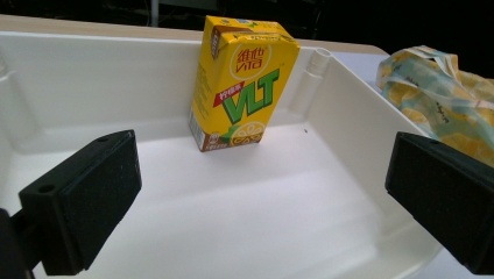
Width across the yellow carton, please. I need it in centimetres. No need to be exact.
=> Maybe 7 cm.
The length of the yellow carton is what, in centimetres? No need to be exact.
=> around 11 cm
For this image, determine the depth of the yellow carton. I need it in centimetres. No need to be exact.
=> Roughly 19 cm.
